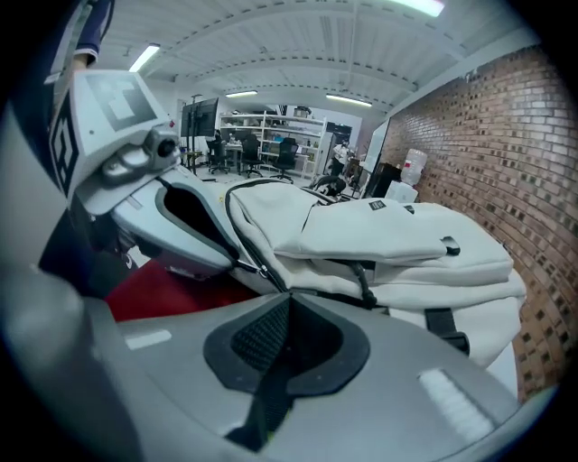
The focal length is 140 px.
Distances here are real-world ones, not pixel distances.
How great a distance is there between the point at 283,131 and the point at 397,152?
3446mm

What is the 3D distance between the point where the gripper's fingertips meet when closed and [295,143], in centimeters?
401.4

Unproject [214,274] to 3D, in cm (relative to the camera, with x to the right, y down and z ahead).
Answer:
(-7.1, 4.3, 11.0)

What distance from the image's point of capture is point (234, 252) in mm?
133

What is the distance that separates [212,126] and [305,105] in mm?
3380

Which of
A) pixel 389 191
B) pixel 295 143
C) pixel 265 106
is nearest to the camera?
pixel 389 191

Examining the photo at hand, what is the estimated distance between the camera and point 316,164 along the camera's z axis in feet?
13.563

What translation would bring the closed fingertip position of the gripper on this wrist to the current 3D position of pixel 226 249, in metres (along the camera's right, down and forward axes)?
(-0.061, -0.031, 0.023)

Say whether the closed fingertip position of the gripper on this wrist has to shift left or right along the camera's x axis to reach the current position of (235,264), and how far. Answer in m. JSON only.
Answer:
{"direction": "left", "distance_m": 0.051}

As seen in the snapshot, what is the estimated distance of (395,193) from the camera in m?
1.429

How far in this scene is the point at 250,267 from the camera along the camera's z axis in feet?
0.459

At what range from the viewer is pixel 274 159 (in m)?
4.199

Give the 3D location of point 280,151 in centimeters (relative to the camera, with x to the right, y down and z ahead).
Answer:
(-32.9, -209.8, 342.1)

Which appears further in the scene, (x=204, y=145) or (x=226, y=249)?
(x=204, y=145)

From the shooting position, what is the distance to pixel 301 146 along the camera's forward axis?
12.256ft

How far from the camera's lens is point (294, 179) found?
3925 mm

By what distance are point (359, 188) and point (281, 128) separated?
3155 millimetres

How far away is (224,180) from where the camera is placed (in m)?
3.326

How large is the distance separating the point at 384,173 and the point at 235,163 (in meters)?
4.300

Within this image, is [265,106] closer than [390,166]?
No

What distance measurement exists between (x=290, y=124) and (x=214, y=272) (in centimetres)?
540.8

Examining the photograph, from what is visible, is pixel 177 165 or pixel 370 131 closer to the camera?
pixel 177 165

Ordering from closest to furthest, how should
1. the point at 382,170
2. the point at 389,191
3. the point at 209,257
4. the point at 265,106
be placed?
the point at 209,257 < the point at 389,191 < the point at 382,170 < the point at 265,106

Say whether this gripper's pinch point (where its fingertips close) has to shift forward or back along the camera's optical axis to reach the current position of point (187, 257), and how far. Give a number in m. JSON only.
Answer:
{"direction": "back", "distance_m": 0.021}

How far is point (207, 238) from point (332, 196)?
7.651 ft

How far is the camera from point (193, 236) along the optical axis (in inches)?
3.81

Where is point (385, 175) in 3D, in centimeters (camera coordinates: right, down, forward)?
(147.9, -83.4, 184.5)
